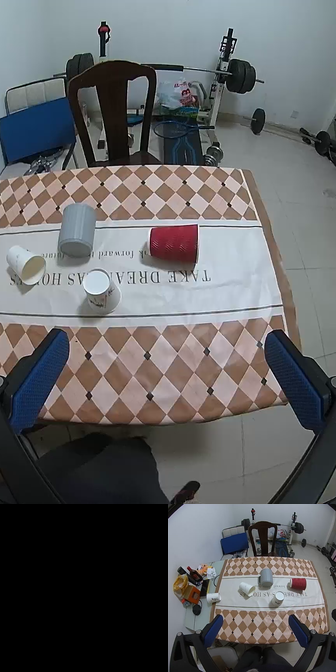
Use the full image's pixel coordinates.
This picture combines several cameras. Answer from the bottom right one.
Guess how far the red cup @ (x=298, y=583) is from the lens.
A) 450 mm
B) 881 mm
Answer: A) 450 mm
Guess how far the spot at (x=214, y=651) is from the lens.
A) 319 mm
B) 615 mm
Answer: B) 615 mm
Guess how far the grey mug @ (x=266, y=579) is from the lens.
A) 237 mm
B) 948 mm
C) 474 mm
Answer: C) 474 mm
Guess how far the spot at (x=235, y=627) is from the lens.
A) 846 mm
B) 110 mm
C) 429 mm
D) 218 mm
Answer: C) 429 mm
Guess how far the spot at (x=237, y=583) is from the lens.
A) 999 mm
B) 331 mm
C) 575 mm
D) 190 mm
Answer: C) 575 mm
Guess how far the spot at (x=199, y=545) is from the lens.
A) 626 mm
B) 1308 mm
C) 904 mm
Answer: A) 626 mm
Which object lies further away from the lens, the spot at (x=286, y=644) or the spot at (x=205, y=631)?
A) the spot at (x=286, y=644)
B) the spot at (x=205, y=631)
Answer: A) the spot at (x=286, y=644)
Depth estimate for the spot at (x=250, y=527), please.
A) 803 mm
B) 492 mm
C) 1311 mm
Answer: A) 803 mm
